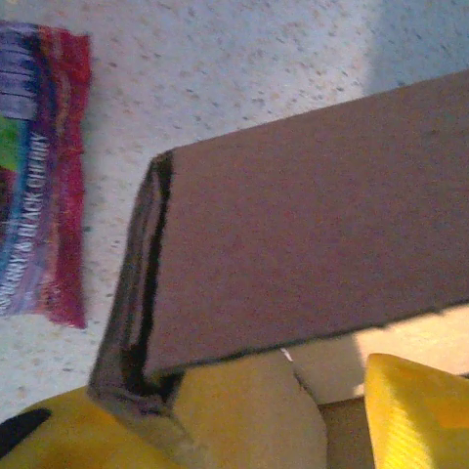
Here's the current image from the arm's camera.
**What's the remaining forward stroke to the glossy purple snack packet at (x=25, y=176), in millimetres?**
65 mm

**For the glossy purple snack packet at (x=25, y=176), give the up-or-down offset from the gripper's boresight in the wrist image. Report lengths in millimetres.**
Up 28 mm

**Estimate how far the glossy purple snack packet at (x=25, y=176) sits to the left or right of the gripper tips. Report lengths in millimetres.**
Left 98 mm

